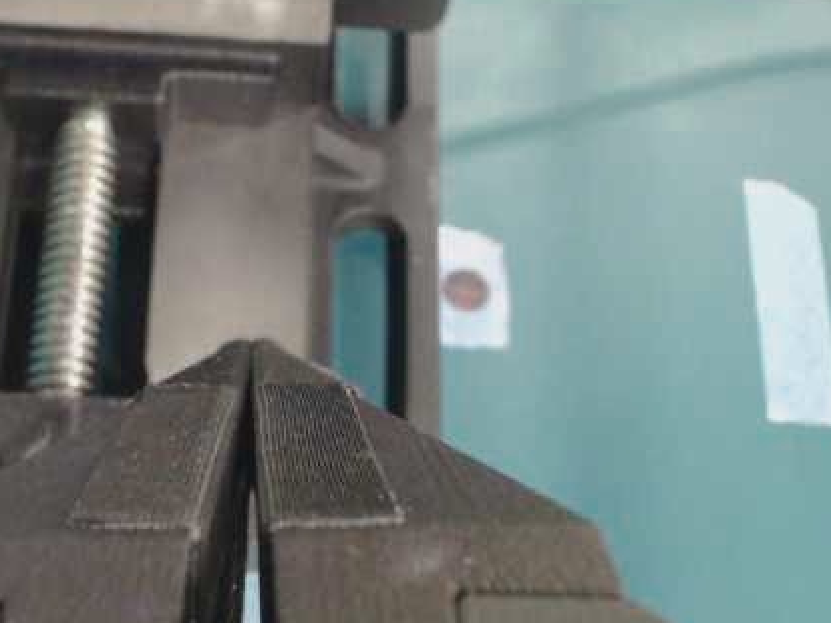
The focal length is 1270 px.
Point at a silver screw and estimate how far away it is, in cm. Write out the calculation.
Position in the image: (70, 271)
Edge pixels: (45, 245), (108, 252)
Size in the image = √((108 - 45)² + (252 - 245)²) = 63 px
Actual size ≈ 1.2 cm
Distance from the camera = focal length × actual size / size in the image = 1270 × 1.2 / 63 = 24.2 cm
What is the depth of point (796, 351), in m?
0.294
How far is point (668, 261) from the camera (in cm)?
30.0
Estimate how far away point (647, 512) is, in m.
0.278
